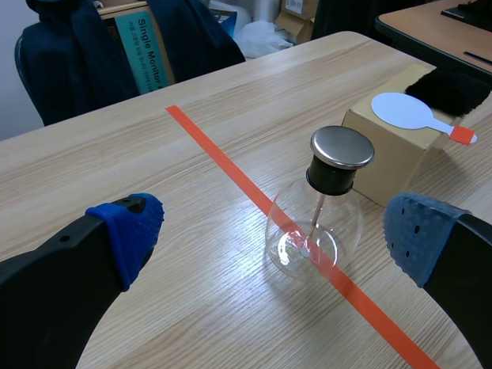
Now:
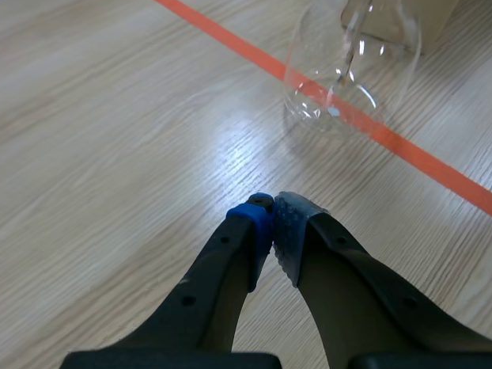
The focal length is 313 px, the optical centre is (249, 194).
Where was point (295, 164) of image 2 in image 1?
[266, 295]
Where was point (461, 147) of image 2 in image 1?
[400, 300]
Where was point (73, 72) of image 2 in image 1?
[114, 188]
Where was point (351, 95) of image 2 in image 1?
[321, 239]
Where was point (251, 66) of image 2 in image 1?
[249, 203]
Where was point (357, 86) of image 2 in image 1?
[326, 232]
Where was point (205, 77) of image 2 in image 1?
[211, 208]
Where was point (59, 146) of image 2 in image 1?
hidden
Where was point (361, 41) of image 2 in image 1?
hidden
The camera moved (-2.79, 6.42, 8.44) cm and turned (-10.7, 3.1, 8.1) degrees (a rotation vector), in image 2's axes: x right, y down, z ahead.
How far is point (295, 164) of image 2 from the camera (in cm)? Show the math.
In image 1: (266, 295)
Lens distortion: small
Corrected for the turn = (266, 295) rotated by (10.7, -3.1, -8.1) degrees = (258, 231)
Shift in y = 231 - 164 = 67 px
Pixels from centre = 231 - 194 = 37 px
Depth = (focal length * move down - pixels from centre * move ahead) / shift = (313 * 6.42 - 37 * 8.44) / 67 = (2009.46 - 312.28) / 67 = 1697.18 / 67 = 25.3 cm
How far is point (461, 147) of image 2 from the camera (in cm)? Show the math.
In image 1: (400, 300)
Lens distortion: small
Corrected for the turn = (400, 300) rotated by (10.7, -3.1, -8.1) degrees = (383, 217)
Shift in x = 383 - 461 = -78 px
Pixels from centre = 383 - 249 = 134 px
Depth = (focal length * move right - pixels from centre * move ahead) / shift = (313 * (-2.79) - 134 * 8.44) / (-78) = (-873.27 - 1130.96) / (-78) = -2004.23 / (-78) = 25.7 cm
